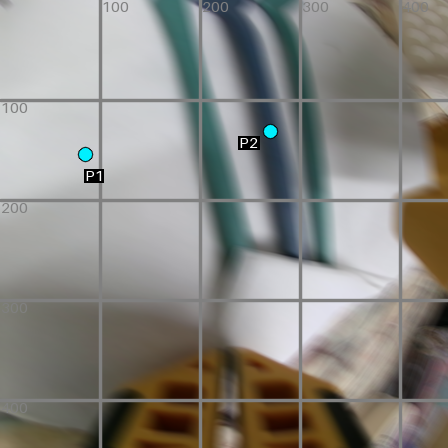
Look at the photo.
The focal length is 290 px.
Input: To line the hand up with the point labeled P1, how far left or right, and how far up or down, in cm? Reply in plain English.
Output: 3 centimetres to the left and 7 centimetres up, then it's aligned.
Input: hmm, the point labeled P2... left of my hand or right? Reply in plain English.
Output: It's right for the point labeled P2.
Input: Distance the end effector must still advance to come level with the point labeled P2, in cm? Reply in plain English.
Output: 3 centimetres more.
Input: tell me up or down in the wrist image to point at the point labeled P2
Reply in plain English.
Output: Go up.
